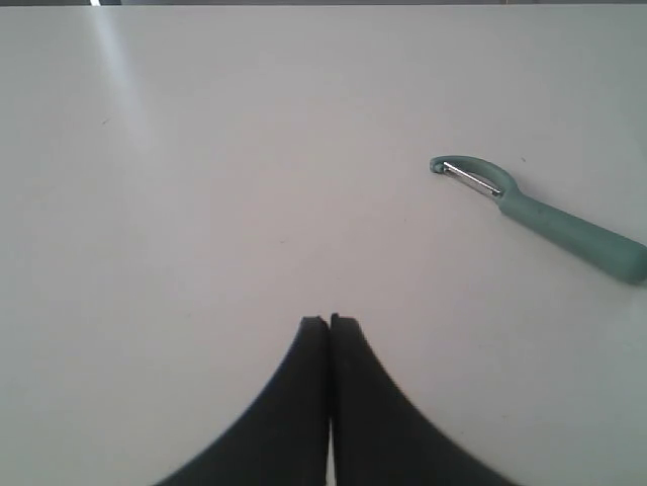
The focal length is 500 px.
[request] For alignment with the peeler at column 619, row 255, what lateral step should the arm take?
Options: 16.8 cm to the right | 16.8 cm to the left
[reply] 16.8 cm to the right
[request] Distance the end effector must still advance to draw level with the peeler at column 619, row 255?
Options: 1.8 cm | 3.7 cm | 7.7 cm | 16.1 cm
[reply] 16.1 cm
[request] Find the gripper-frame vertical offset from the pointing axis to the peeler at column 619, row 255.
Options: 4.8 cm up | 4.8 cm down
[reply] 4.8 cm down
